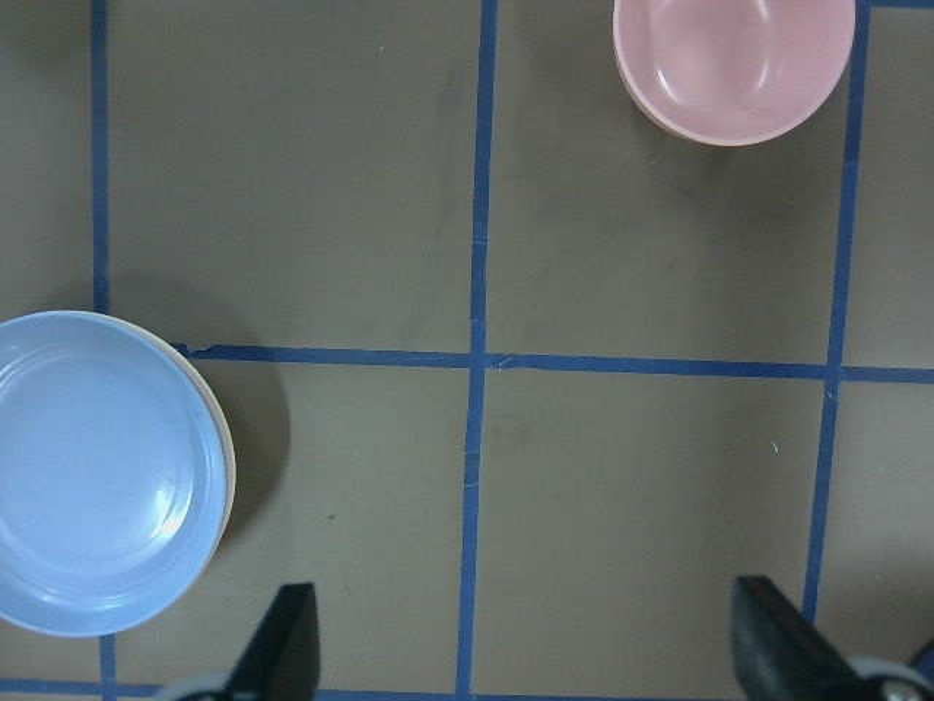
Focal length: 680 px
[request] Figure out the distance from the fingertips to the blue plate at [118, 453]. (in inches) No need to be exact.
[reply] about 15 in
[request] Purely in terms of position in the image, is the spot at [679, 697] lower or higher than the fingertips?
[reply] lower
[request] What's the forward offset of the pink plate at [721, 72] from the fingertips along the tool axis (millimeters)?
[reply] about 294 mm
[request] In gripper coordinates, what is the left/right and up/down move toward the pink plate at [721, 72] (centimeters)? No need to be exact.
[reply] 15 cm right, 20 cm up
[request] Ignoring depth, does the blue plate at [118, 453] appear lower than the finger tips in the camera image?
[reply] no
